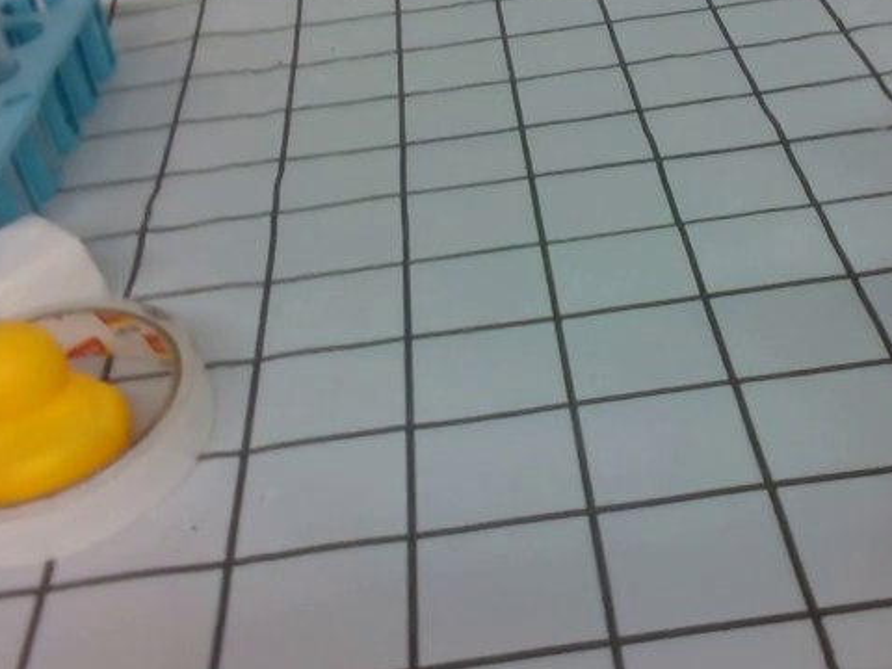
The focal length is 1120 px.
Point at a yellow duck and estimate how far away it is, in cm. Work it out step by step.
Location: (45, 426)
Opposite edges: (43, 329), (43, 495)
Span in the image = 495 - 329 = 166 px
Actual span ~ 4.3 cm
Depth = focal length * actual span / span in the image = 1120 * 4.3 / 166 = 29.0 cm
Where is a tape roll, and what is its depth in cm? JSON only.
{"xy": [38, 530], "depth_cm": 27.5}
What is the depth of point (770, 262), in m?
0.350
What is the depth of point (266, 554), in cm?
27.9
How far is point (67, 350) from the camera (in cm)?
33.1
